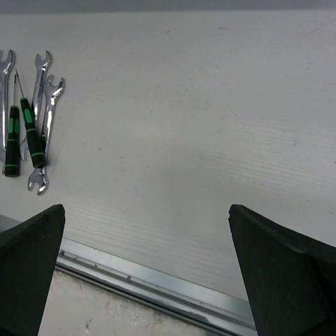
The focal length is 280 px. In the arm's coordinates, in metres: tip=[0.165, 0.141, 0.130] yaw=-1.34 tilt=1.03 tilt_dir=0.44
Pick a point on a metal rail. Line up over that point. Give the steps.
Metal rail: pixel (153, 276)
Spot straight below the gripper: (194, 212)
Gap right in the picture: about -0.046 m
Gap up in the picture: about -0.066 m
Picture right, in the arm's axes = (cos(yaw), sin(yaw)) = (cos(-1.34), sin(-1.34)) = (0.229, -0.973)
Picture up, in the arm's axes = (-sin(yaw), cos(yaw)) = (0.973, 0.229)
Move = gap right * picture right + gap up * picture up = -0.046 * (0.229, -0.973) + (-0.066) * (0.973, 0.229) = (-0.075, 0.030) m
New position = tip + move = (0.165, 0.141) + (-0.075, 0.030) = (0.090, 0.171) m
Length of the move = sqrt((-0.075)^2 + 0.030^2) = 0.081 m
Already lined up (within 0.02 m)? 0.081 >= 0.02, so no
